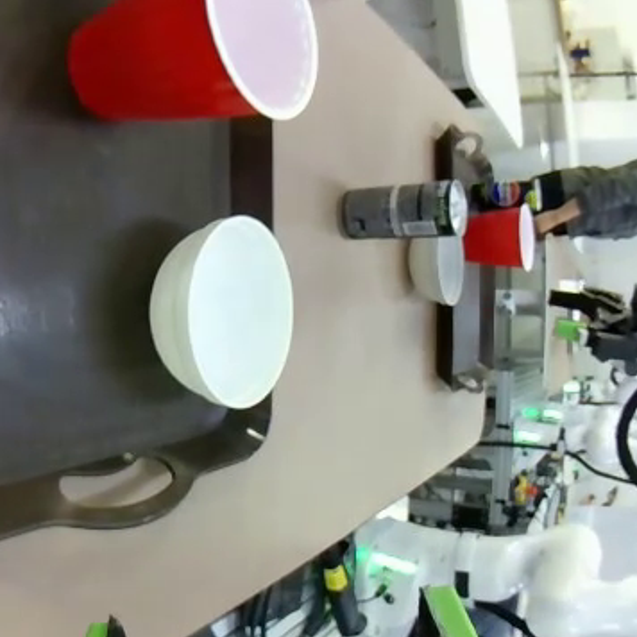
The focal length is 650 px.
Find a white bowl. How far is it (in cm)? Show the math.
Location: (220, 308)
Edges: (220, 219), (220, 405)
Size in the image = 405 - 219 = 186 px
True size ≈ 10.3 cm
Distance from the camera = focal length × true size / size in the image = 650 × 10.3 / 186 = 36.0 cm
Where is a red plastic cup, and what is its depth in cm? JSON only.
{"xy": [188, 52], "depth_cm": 25.9}
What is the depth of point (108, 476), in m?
0.365
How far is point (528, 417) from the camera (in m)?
2.754
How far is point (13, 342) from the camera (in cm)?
30.5
